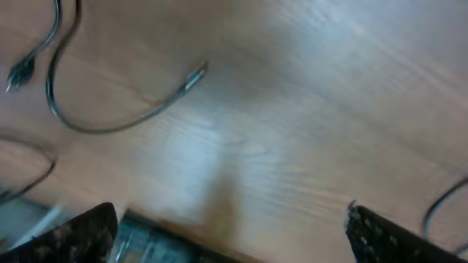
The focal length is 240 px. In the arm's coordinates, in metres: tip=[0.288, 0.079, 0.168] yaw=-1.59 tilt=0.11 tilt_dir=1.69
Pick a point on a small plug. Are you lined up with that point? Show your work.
Small plug: at (22, 71)
Spot straight below the gripper: (252, 87)
Offset right in the image ≈ -0.269 m
Offset up in the image ≈ 0.008 m
Image right, in the arm's axes = (cos(yaw), sin(yaw)) = (cos(-1.59), sin(-1.59)) = (-0.019, -1.000)
Image up, in the arm's axes = (-sin(yaw), cos(yaw)) = (1.000, -0.019)
Move = offset right × image right + offset up × image up = -0.269 × (-0.019, -1.000) + 0.008 × (1.000, -0.019) = (0.013, 0.269) m
Goal = tip + move = (0.288, 0.079) + (0.013, 0.269) = (0.301, 0.348) m
Distance to move = √(0.013² + 0.269²) = 0.269 m
Lined up (within 0.02 m)? 0.269 ≥ 0.02, so no
